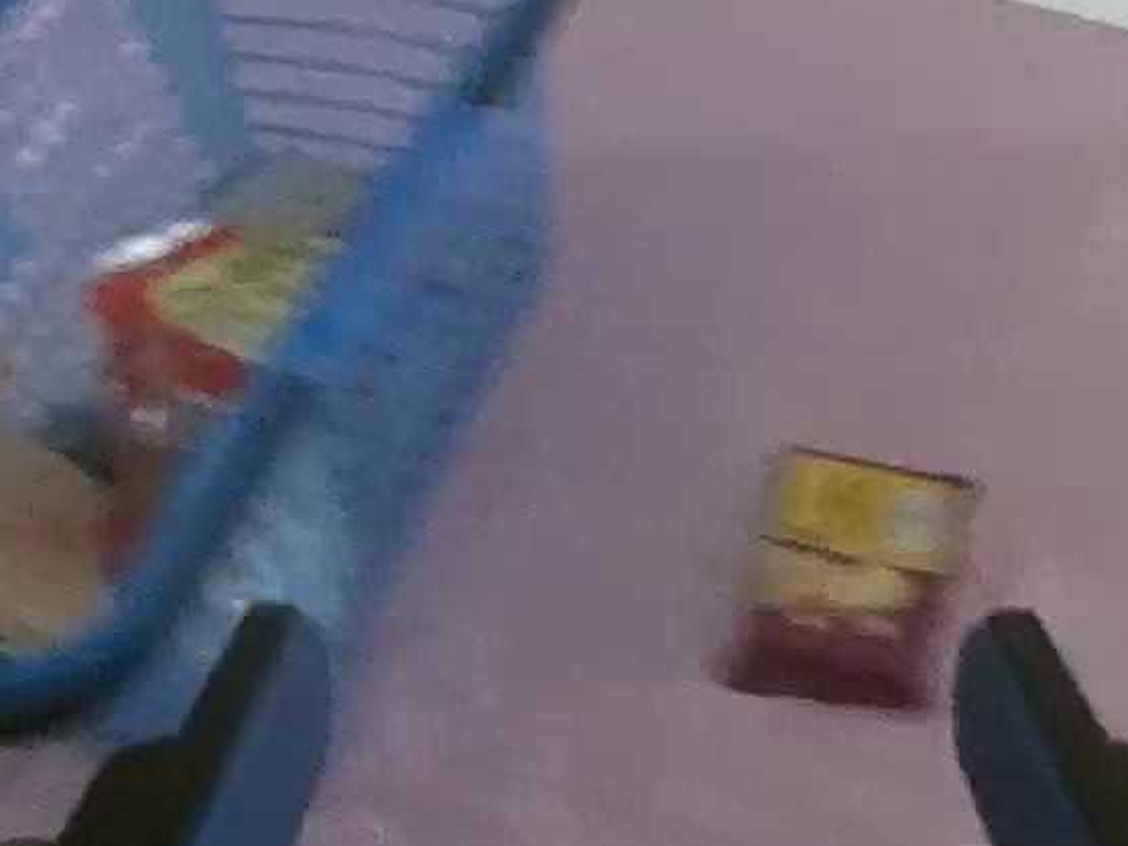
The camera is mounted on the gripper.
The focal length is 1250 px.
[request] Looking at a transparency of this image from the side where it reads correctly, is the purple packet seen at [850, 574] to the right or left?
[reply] right
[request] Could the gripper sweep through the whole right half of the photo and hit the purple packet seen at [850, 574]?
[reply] yes
